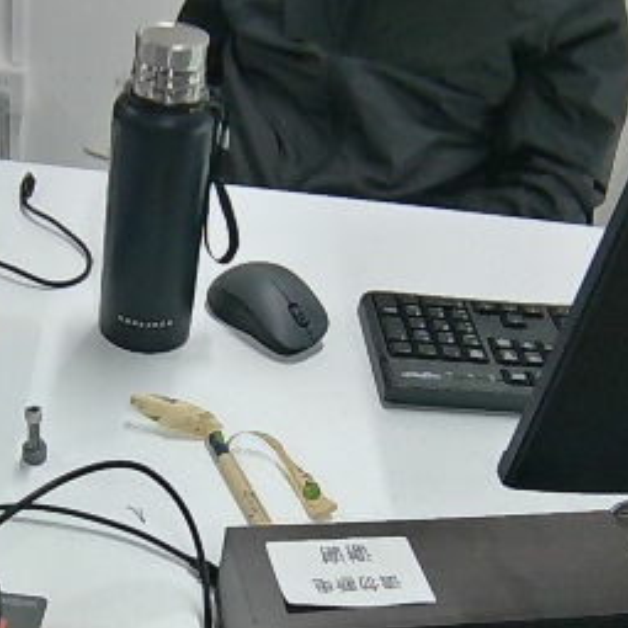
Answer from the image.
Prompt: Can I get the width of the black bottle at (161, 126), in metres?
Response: 0.067 metres

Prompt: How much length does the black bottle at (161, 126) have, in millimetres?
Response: 228 millimetres

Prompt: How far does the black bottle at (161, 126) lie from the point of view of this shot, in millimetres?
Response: 741 millimetres

